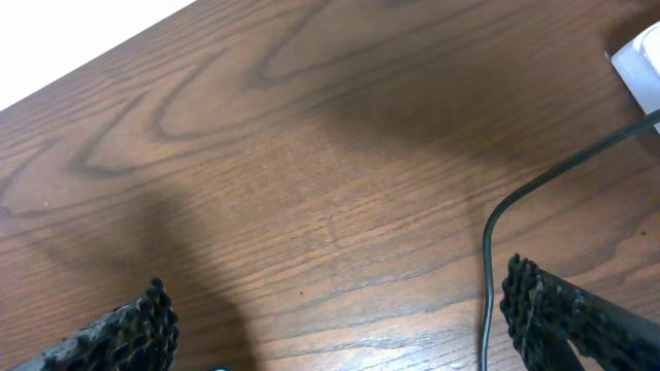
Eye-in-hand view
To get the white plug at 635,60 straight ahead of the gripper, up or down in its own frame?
Up

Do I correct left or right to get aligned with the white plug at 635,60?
Right

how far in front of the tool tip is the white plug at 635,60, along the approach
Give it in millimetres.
152 mm

